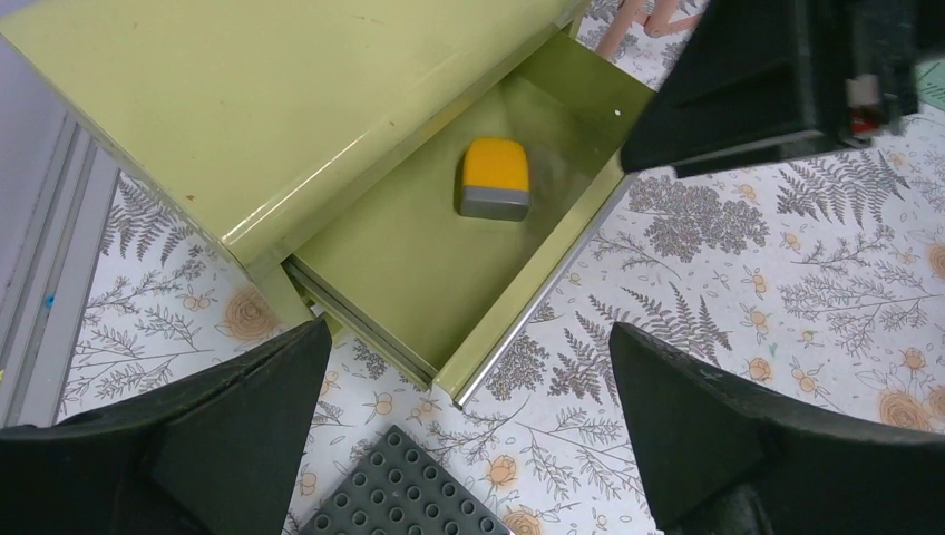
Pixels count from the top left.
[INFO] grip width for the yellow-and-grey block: 4.2cm.
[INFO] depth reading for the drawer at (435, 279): 29.2cm.
